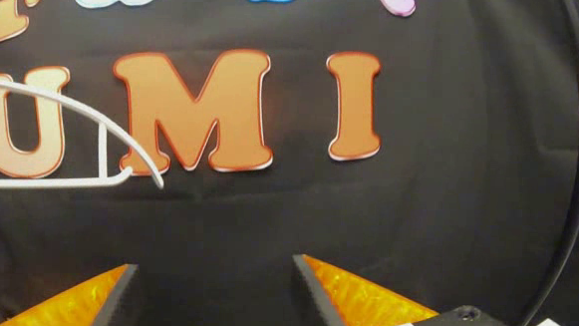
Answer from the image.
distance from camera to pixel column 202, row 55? Looks like 28.3 inches.
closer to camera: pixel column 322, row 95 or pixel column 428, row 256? That would be pixel column 322, row 95.
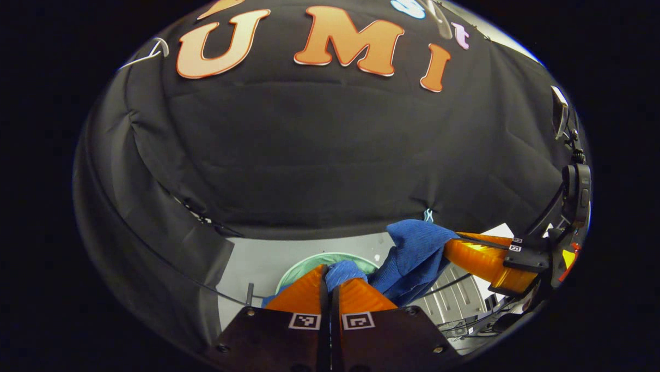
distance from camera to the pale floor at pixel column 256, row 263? Looks like 31.3 inches.
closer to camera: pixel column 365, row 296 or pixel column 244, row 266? That would be pixel column 365, row 296.
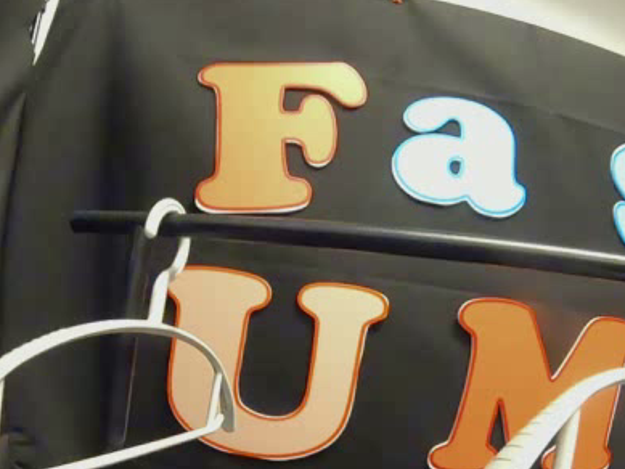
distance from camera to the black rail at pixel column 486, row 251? Looks like 11.3 inches.
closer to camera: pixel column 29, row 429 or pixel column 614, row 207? That would be pixel column 29, row 429.
